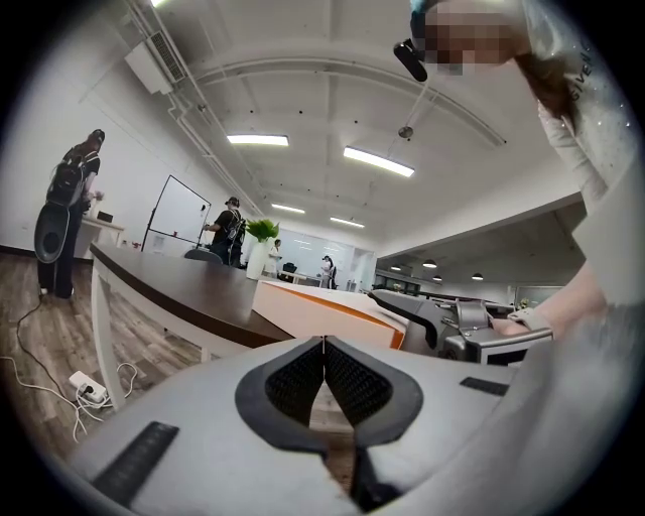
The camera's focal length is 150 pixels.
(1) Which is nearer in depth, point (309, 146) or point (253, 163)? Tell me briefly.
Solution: Between point (309, 146) and point (253, 163), the one more in the foreground is point (309, 146).
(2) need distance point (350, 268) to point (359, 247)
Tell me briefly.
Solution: Measured in 3D, the distance from point (350, 268) to point (359, 247) is 0.94 m.
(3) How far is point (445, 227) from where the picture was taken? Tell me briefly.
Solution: Along the camera's viewing axis, point (445, 227) is 2.65 m out.
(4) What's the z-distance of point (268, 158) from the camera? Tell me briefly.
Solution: Point (268, 158) lies at roughly 3.83 m from the camera.
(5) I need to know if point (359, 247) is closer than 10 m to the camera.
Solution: Yes.
